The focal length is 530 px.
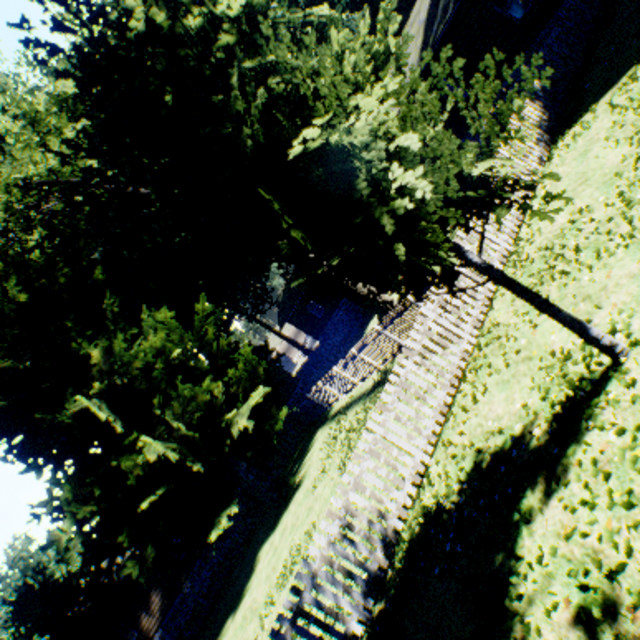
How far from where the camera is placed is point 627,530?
456 cm

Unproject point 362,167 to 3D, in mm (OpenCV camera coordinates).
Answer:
(350, -1239, 4125)

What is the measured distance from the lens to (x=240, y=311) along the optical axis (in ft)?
124

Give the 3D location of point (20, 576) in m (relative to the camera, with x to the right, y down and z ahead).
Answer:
(-40.78, 34.19, 80.77)

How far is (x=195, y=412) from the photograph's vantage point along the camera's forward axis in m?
20.1

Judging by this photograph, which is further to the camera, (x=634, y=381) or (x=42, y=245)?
(x=42, y=245)

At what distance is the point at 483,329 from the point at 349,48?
278 inches

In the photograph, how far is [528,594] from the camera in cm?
546

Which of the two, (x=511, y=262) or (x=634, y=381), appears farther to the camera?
(x=511, y=262)

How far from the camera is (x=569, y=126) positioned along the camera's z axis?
12.5m

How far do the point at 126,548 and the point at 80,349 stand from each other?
8.10 m

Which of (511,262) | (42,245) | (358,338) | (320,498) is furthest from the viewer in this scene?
(358,338)

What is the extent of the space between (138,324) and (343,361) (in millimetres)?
10137

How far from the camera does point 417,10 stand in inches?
971

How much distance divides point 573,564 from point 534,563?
0.47 m

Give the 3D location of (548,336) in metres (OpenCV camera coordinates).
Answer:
(3.38, 0.21, 7.78)

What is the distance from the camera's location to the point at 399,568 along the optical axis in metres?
8.57

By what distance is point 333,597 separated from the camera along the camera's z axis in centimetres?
866

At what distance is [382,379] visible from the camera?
1743 cm

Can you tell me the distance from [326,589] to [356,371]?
11.3 metres

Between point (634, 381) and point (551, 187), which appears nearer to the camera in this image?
point (634, 381)

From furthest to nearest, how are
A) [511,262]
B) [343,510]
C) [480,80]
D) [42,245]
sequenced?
[42,245] → [511,262] → [343,510] → [480,80]

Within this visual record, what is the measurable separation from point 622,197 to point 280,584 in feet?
42.8
